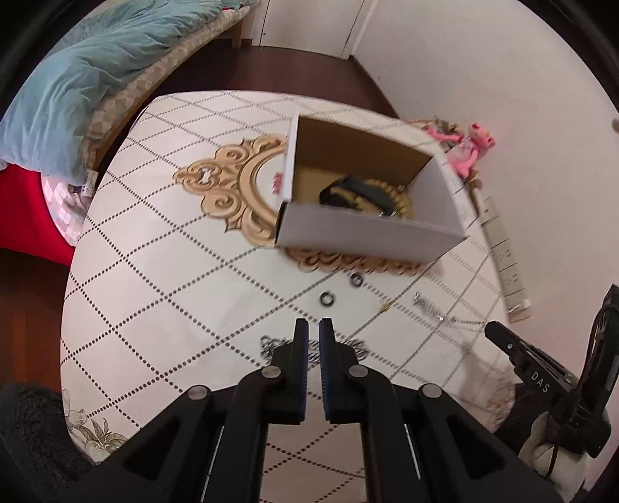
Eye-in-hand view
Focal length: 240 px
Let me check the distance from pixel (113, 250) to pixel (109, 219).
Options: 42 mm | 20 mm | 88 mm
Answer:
42 mm
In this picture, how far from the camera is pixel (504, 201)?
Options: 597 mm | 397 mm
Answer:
597 mm
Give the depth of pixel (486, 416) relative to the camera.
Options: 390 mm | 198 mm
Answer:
198 mm
